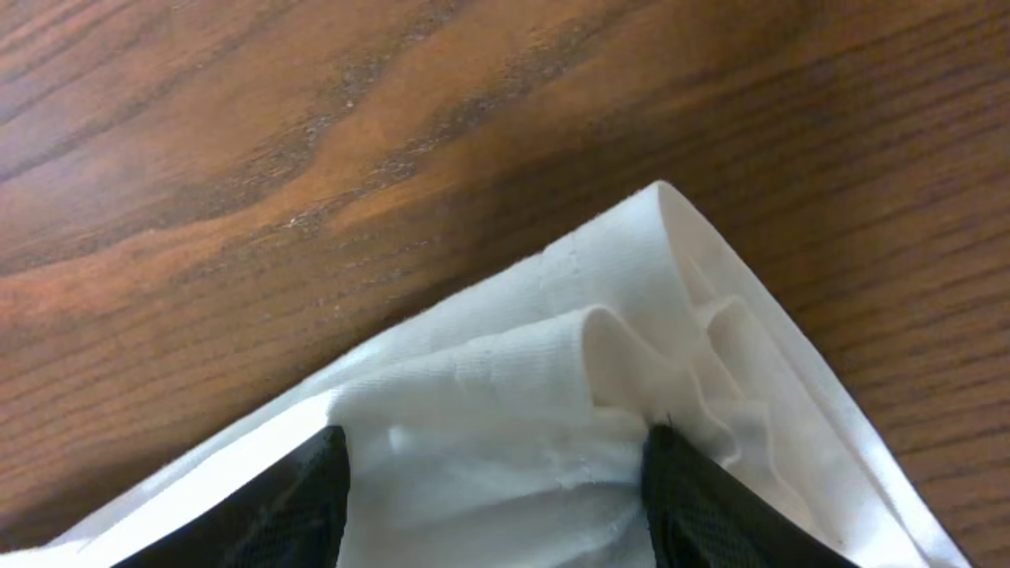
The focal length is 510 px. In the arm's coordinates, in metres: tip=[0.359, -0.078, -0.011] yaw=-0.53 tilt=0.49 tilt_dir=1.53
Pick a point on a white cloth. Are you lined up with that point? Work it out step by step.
White cloth: pixel (496, 401)
Going straight down, the gripper lands at: (499, 469)
Offset right in the image ≈ 0.001 m
Offset up in the image ≈ 0.014 m
Image right, in the arm's axes = (cos(yaw), sin(yaw)) = (cos(-0.53), sin(-0.53)) = (0.863, -0.506)
Image up, in the arm's axes = (-sin(yaw), cos(yaw)) = (0.506, 0.863)
Move = offset right · image right + offset up · image up = 0.001 · (0.863, -0.506) + 0.014 · (0.506, 0.863) = (0.008, 0.012) m
Target = tip + move = (0.359, -0.078) + (0.008, 0.012) = (0.367, -0.066) m
Distance to move = √(0.008² + 0.012²) = 0.014 m
Lined up (within 0.02 m)? 0.014 < 0.02, so yes
